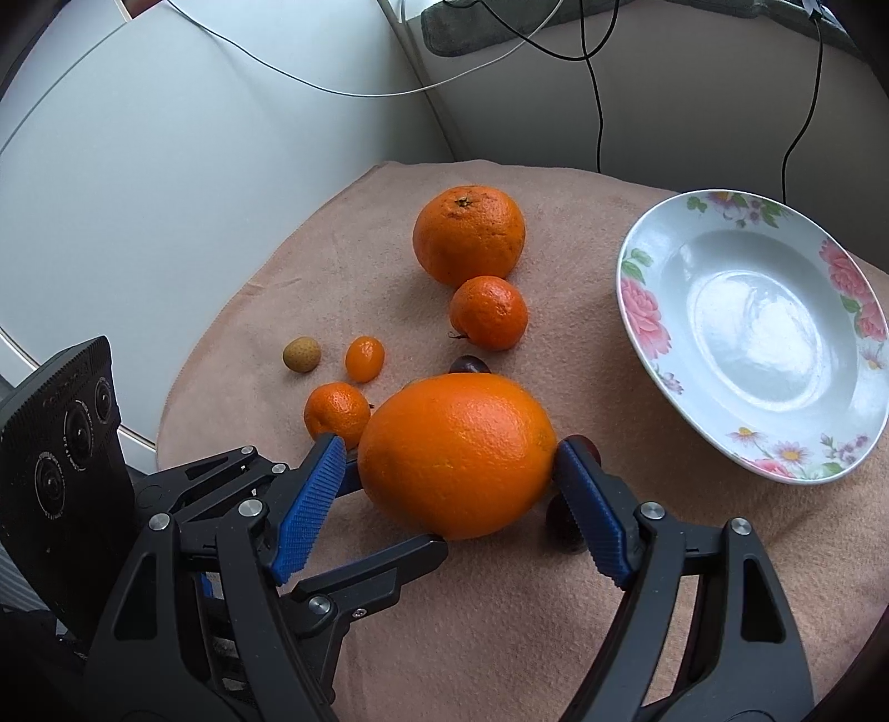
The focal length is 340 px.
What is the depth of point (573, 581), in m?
0.106
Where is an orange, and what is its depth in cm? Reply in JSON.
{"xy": [455, 457], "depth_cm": 9.9}
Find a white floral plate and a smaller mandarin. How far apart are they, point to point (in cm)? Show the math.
White floral plate: pixel (708, 279), depth ≈ 14.9 cm
Smaller mandarin: pixel (365, 357), depth ≈ 20.1 cm
Gap across the image ≈ 20.2 cm
Depth gap = 20.1 - 14.9 = 5.2 cm
Total distance = √(gap across the image² + depth gap²) = √(20.2² + 5.2²) = 20.9 cm
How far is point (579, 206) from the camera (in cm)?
22.6
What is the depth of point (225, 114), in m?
0.240
